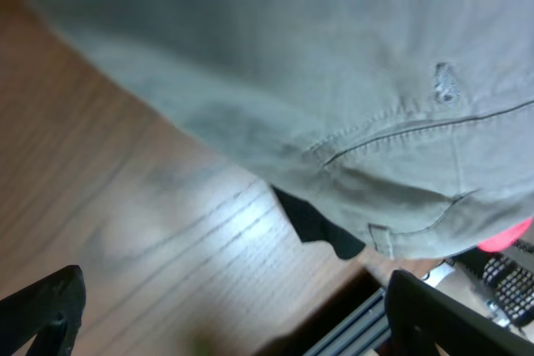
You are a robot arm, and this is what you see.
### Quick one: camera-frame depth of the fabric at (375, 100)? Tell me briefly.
151mm from the camera.

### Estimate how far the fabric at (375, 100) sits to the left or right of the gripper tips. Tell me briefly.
Maybe 66mm to the right.

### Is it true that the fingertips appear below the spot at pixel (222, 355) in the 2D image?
No.

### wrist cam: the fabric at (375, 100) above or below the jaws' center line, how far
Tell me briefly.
41mm up in the tool frame.

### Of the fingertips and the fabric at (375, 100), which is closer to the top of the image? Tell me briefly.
The fabric at (375, 100) is nearer the top of the image than the fingertips.

